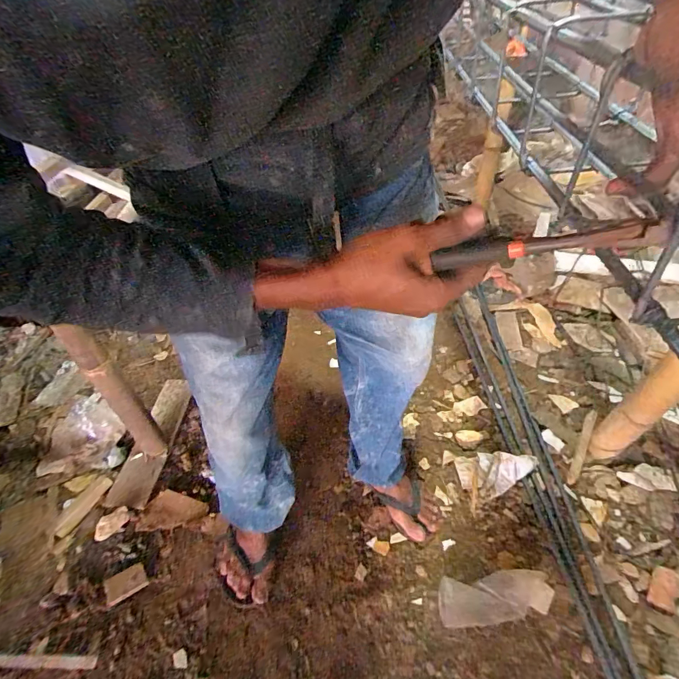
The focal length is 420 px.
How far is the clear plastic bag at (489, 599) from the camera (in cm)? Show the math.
Edge pixels: (437, 605), (554, 592)
True span ≈ 23.8 cm
Span in the image = sqrt((554 - 437)^2 + (605 - 592)^2) = 118 px
Depth = focal length * true span / span in the image = 420 * 23.8 / 118 = 84.7 cm
